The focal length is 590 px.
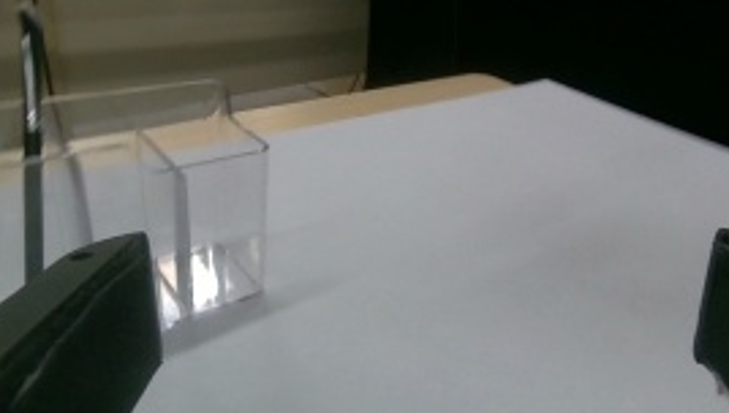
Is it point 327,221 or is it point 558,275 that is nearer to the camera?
point 558,275

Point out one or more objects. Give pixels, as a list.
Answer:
- clear compartmented organizer (202, 218)

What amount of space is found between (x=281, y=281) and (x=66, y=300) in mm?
264

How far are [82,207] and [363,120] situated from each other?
0.34 m

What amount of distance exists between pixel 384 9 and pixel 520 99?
3.010 ft

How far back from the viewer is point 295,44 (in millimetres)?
1836

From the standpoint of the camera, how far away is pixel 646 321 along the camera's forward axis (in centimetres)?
33.0

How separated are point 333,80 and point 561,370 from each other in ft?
6.00

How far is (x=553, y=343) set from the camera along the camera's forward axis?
30.6 centimetres

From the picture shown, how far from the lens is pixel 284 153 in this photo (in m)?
0.47

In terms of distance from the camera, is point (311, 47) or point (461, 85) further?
point (311, 47)

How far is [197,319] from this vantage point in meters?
0.29

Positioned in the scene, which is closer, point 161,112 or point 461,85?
point 161,112

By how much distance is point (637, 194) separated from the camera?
47.1 centimetres

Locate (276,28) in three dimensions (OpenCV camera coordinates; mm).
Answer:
(-263, -530, 1768)

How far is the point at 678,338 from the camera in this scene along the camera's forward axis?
0.32 meters

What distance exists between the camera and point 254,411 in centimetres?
24.9

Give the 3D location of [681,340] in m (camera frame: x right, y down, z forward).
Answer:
(0.174, 0.074, 0.320)
